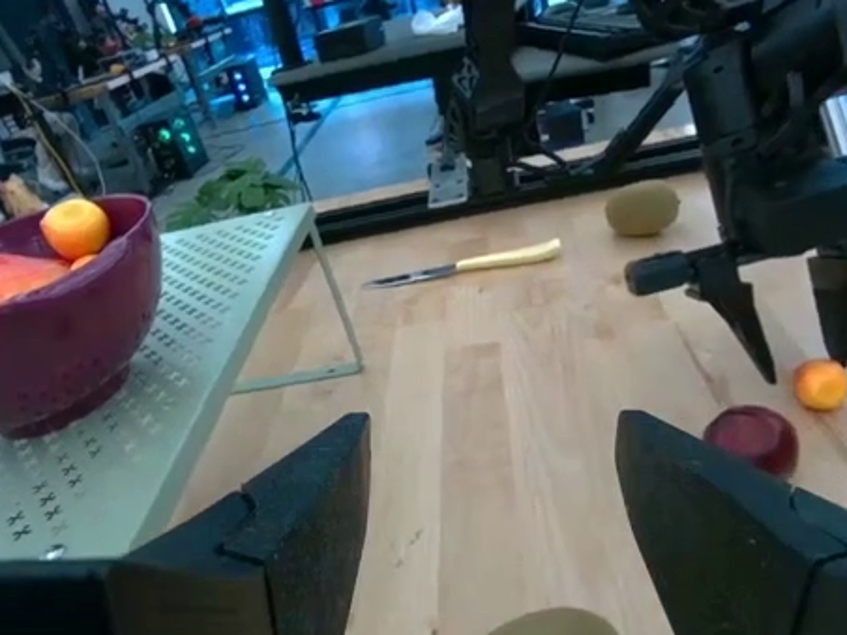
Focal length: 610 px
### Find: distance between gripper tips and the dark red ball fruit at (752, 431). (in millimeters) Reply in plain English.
The gap between the jaw tips and the dark red ball fruit at (752, 431) is about 274 mm.

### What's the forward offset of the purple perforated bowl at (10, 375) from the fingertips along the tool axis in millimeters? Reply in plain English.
Moving straight along its axis, the tool tip reaches the level of the purple perforated bowl at (10, 375) after 105 mm.

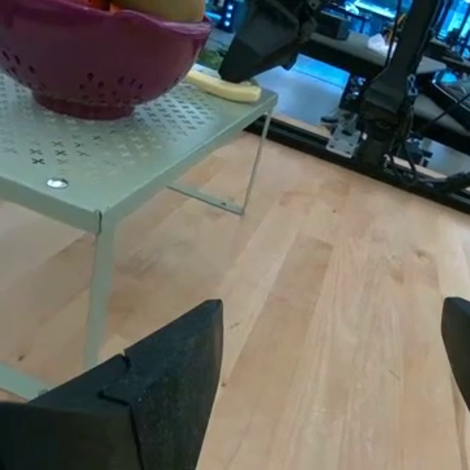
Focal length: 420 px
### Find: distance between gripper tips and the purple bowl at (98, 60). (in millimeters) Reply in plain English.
The gap between the jaw tips and the purple bowl at (98, 60) is about 190 mm.

